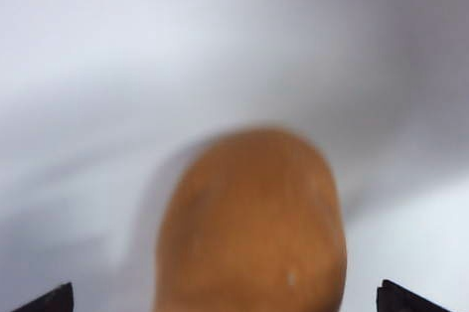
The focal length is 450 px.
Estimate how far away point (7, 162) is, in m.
0.185
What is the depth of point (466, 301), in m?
0.194
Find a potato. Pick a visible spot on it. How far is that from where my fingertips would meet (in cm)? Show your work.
Where the fingertips would meet: pixel (226, 297), depth ≈ 13.3 cm
Potato: pixel (249, 260), depth ≈ 14.1 cm
Forward = object depth − fingertip depth = 14.1 − 13.3 = 0.8 cm
Right of the fingertips ≈ 0.7 cm
Down from the fingertips ≈ -1.0 cm
Straight-line distance = √(forward² + right² + down²) = √(0.8² + 0.7² + (-1.0)²) = 1.5 cm
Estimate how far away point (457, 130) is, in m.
0.201
